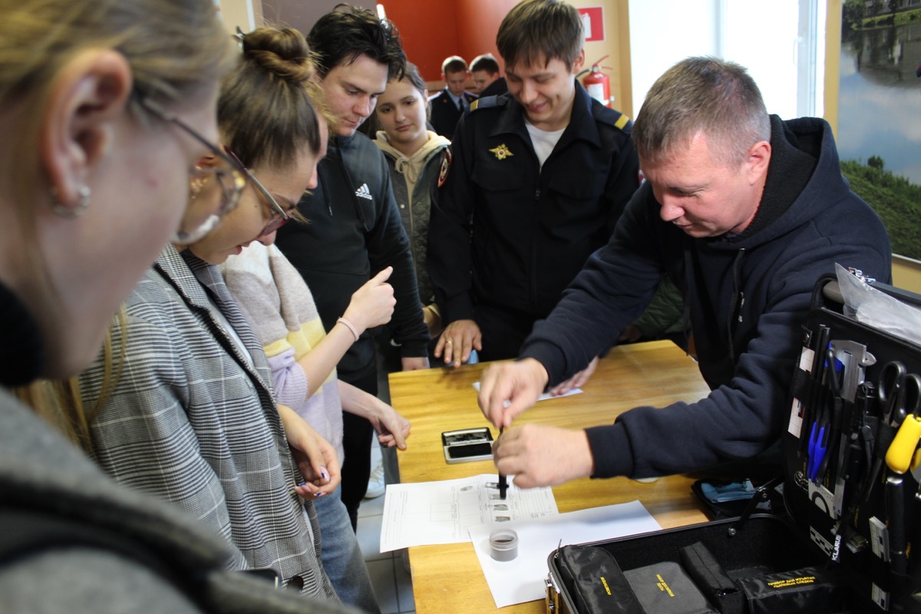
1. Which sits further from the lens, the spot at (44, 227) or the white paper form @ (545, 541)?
the white paper form @ (545, 541)
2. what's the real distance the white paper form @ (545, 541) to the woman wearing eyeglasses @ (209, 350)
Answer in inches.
22.8 in
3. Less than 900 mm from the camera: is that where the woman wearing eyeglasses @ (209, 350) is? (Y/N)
N
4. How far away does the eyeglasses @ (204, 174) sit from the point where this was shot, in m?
0.920 m
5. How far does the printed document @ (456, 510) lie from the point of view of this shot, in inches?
60.8 in
